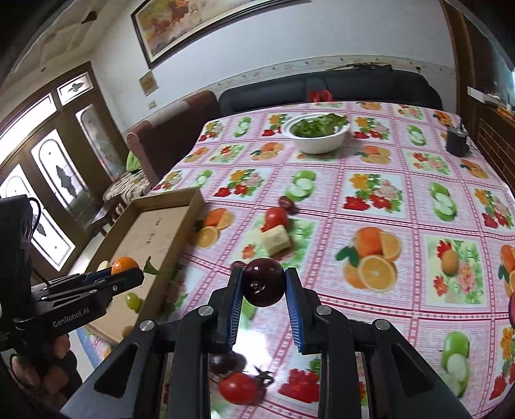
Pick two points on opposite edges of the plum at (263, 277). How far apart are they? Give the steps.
True size ≈ 3.0 cm
Edge pixels: (263, 257), (263, 307)
Size in pixels = 307 − 257 = 50 px
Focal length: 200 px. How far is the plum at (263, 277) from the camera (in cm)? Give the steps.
Distance from the camera = focal length × true size / size in pixels = 200 × 3.0 / 50 = 12.0 cm
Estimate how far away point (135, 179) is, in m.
1.900
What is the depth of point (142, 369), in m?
0.040
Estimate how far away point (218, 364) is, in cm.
14.1
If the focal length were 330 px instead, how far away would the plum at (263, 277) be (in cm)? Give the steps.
Distance from the camera = focal length × true size / size in pixels = 330 × 3.0 / 50 = 19.8 cm
